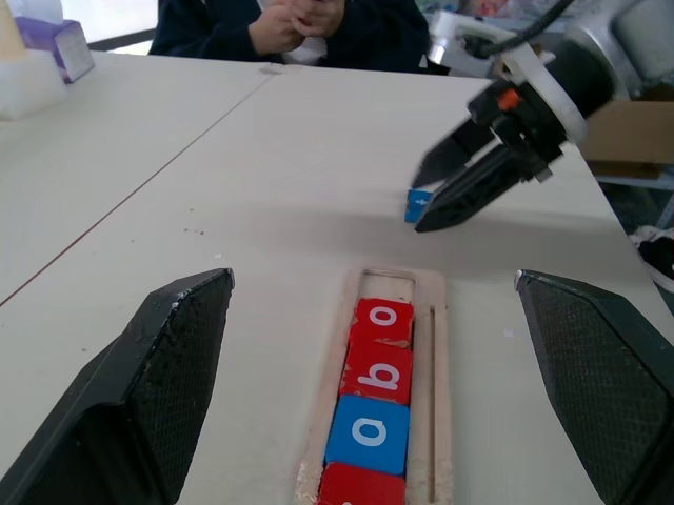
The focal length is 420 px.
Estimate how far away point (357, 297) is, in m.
0.239
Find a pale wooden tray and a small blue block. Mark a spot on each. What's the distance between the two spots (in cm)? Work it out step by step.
Pale wooden tray: at (417, 286), depth ≈ 24.5 cm
Small blue block: at (417, 199), depth ≈ 29.8 cm
Offset across the image ≈ 6.0 cm
Depth offset = 29.8 − 24.5 = 5.3 cm
Straight-line distance = √(offset across the image² + depth offset²) = √(6.0² + 5.3²) = 8.0 cm
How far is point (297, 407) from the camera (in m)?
0.184
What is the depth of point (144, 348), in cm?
6.4
